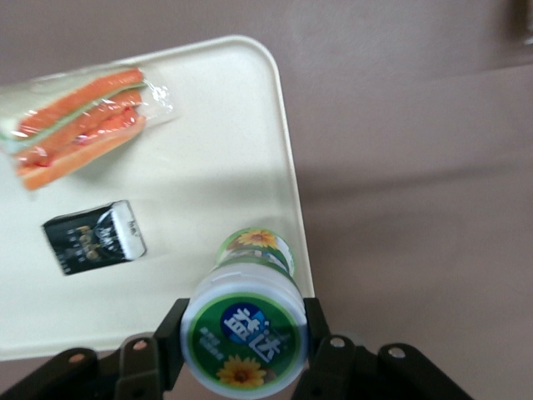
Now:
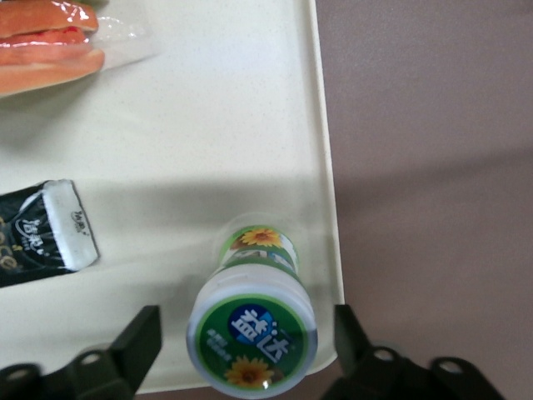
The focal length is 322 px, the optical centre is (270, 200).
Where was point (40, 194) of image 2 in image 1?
[110, 212]
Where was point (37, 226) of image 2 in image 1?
[108, 232]
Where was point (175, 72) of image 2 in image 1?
[191, 128]
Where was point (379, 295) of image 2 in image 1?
[339, 276]
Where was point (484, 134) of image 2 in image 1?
[408, 162]
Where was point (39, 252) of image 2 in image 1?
[110, 248]
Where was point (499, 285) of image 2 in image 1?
[428, 269]
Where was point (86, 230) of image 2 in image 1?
[137, 233]
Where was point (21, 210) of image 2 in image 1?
[98, 222]
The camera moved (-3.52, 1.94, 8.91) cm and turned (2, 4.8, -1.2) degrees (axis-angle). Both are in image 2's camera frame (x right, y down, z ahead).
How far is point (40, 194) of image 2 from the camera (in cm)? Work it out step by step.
In image 1: (110, 212)
Lens distortion: small
With the camera's turn undone = (110, 212) rotated by (-2, -4.8, 1.2) degrees = (74, 220)
Disparity in x = 74 - 40 = 34 px
Pixels from centre = 74 - 270 = -196 px
Depth = (focal length * move right - pixels from centre * move ahead) / disparity = (322 * (-3.52) - (-196) * 8.91) / 34 = (-1133.44 - (-1746.36)) / 34 = 612.92 / 34 = 18.0 cm
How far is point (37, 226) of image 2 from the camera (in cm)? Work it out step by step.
In image 1: (108, 232)
Lens distortion: small
With the camera's turn undone = (108, 232) rotated by (-2, -4.8, 1.2) degrees = (71, 241)
Disparity in x = 71 - 37 = 34 px
Pixels from centre = 71 - 270 = -199 px
Depth = (focal length * move right - pixels from centre * move ahead) / disparity = (322 * (-3.52) - (-199) * 8.91) / 34 = (-1133.44 - (-1773.09)) / 34 = 639.65 / 34 = 18.8 cm
